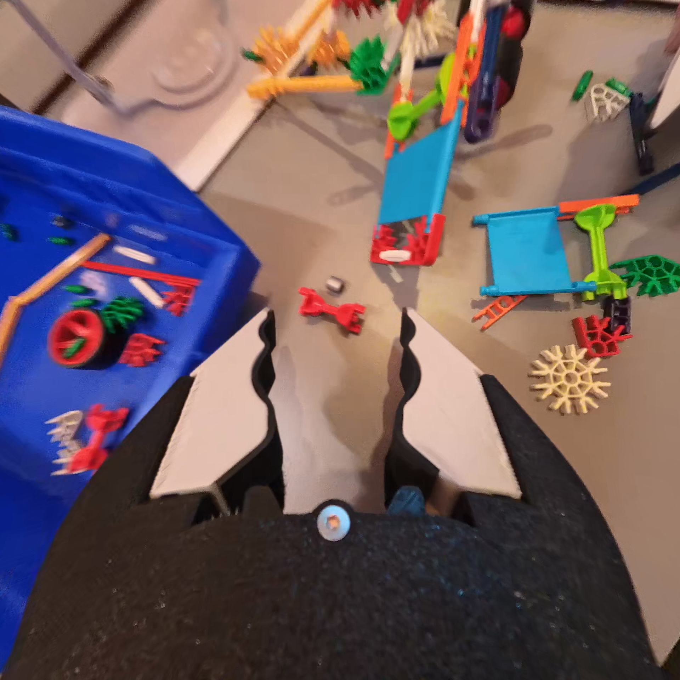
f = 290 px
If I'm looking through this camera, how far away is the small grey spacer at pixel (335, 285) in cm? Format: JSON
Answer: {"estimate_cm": 18.4}
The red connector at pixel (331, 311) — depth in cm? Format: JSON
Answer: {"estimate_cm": 17.9}
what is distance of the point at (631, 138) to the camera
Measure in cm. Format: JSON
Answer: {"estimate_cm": 18.2}
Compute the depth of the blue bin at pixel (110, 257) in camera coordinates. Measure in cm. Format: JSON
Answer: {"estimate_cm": 22.4}
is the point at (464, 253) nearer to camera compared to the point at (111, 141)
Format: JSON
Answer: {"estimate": false}
